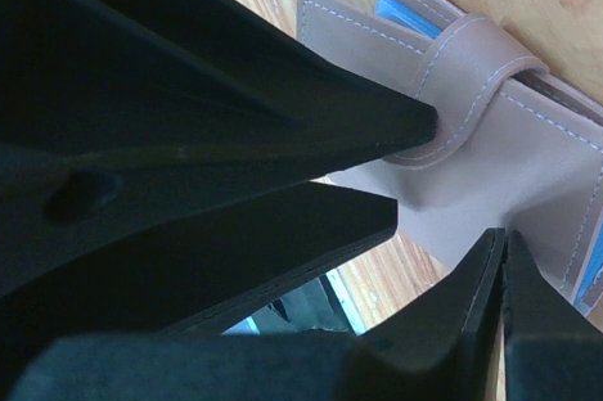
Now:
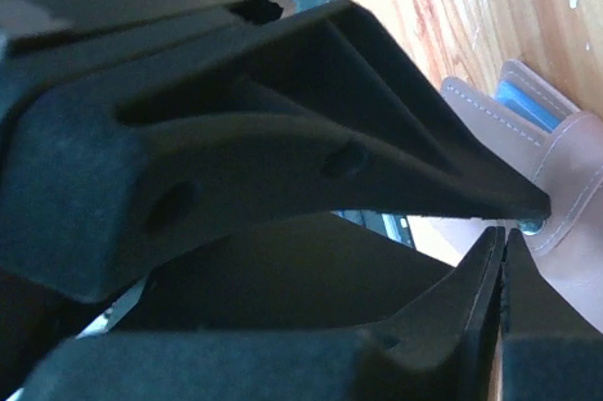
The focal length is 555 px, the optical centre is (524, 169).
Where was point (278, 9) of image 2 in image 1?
moved
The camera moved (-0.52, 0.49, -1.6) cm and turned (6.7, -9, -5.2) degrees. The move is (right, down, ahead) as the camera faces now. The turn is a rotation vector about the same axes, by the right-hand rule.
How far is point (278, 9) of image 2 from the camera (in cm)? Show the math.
Same point in image 1: it moved, so can't triangulate
Estimated depth ≈ 13.0 cm
